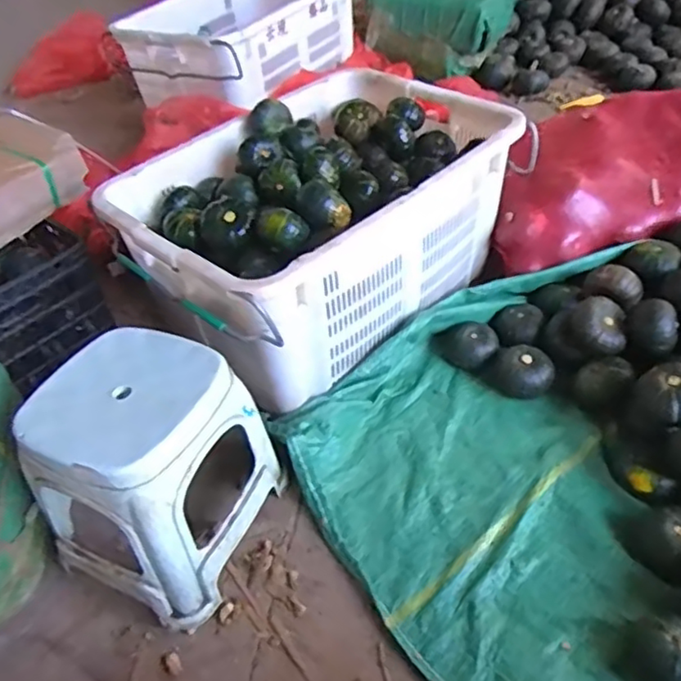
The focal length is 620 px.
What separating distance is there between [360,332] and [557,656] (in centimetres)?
54.1

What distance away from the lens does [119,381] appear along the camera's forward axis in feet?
2.64

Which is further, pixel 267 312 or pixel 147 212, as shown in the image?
pixel 147 212

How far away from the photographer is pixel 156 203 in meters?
1.12

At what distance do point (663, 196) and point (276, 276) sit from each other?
2.585ft

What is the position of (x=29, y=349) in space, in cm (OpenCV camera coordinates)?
(-53.4, 1.6, 107.1)

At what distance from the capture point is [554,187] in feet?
3.95

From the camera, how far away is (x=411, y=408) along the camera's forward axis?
42.77 inches

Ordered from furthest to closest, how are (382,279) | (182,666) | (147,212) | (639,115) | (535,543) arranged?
(639,115)
(147,212)
(382,279)
(535,543)
(182,666)

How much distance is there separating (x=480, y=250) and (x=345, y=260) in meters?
0.42

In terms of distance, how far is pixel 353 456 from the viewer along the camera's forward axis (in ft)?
3.38

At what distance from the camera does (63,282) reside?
1.06 m

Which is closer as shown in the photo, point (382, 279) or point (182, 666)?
point (182, 666)

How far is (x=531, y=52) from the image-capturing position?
6.617 ft

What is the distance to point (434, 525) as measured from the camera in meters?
0.93

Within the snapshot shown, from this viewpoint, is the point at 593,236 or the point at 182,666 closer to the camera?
the point at 182,666

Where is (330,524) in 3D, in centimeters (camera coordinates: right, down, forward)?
(-1.5, 27.2, 92.3)

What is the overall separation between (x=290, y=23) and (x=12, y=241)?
96.2 cm

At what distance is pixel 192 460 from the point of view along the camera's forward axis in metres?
0.76

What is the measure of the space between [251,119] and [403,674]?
942 mm

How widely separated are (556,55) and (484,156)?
1.19 meters

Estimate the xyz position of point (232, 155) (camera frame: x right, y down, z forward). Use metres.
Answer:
(-0.207, -0.354, 1.190)

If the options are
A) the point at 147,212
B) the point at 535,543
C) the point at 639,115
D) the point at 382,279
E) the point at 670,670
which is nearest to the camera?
the point at 670,670
